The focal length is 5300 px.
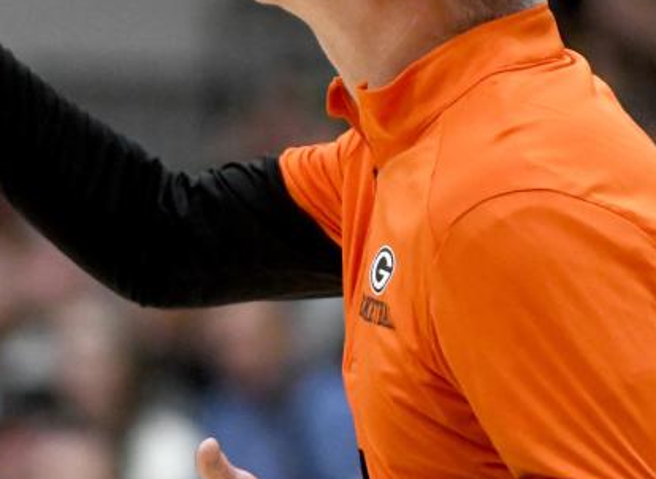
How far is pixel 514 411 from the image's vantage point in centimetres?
478

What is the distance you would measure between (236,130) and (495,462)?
12.5m

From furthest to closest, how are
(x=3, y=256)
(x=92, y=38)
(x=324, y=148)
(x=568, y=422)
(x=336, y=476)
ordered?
(x=92, y=38), (x=3, y=256), (x=336, y=476), (x=324, y=148), (x=568, y=422)

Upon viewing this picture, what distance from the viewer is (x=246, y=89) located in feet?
61.4

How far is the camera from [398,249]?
5.09m

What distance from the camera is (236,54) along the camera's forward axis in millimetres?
19667

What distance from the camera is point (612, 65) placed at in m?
16.2

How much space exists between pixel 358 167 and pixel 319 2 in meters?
0.38

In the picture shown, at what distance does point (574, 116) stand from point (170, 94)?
14996 millimetres

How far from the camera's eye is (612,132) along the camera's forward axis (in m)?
5.04

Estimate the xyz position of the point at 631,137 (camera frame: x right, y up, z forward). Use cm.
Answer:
(29, 10, 507)

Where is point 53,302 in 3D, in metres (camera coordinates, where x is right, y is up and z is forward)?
(-0.86, -0.20, 16.59)

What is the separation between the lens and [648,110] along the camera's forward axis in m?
15.8

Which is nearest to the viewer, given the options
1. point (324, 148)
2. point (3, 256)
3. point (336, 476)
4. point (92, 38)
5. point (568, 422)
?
point (568, 422)

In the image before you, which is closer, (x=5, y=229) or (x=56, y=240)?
(x=56, y=240)

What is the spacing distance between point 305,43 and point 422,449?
567 inches

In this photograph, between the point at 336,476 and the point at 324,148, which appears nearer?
the point at 324,148

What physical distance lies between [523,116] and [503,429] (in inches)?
14.3

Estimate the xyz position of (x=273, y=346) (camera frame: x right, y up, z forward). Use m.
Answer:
(-0.14, -0.28, 13.98)

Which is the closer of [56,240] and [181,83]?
[56,240]

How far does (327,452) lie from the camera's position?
1331 centimetres

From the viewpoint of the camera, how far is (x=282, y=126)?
16.4 meters

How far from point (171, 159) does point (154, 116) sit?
0.40 m
